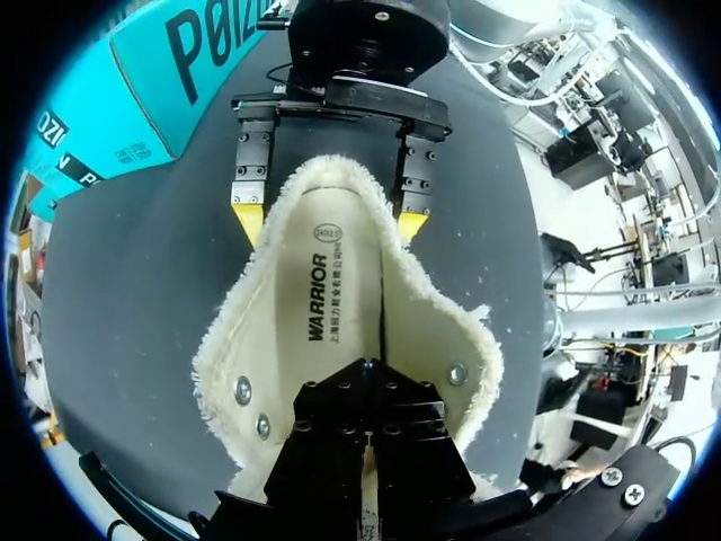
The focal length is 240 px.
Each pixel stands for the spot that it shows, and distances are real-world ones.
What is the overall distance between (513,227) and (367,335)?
20.1cm

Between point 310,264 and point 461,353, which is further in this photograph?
point 310,264

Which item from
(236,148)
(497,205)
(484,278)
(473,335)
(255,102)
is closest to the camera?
(473,335)

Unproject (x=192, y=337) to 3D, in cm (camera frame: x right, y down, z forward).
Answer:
(-12.4, 4.3, 13.2)

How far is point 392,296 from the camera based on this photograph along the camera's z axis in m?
0.126

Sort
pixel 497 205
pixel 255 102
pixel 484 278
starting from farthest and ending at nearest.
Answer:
pixel 497 205, pixel 484 278, pixel 255 102

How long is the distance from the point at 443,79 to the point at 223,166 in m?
0.318

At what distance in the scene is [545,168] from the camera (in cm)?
145.6

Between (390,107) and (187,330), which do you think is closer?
(390,107)

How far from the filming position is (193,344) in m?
0.131

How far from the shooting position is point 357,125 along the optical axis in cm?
19.0

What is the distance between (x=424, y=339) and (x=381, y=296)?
0.049 m

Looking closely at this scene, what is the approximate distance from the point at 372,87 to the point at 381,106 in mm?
14

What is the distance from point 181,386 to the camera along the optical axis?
0.123m

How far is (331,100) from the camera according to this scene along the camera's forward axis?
102 mm

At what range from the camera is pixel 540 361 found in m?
0.211

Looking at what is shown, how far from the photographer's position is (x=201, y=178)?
5.78 inches

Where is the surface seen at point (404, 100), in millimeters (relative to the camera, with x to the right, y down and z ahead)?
(22, -103, 110)

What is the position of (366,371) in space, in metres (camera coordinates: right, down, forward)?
(0.000, 0.041, 0.099)

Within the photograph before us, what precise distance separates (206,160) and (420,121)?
0.170 meters

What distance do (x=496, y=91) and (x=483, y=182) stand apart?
0.161 meters

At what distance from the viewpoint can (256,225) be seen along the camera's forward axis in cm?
12.6

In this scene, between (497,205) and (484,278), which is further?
(497,205)
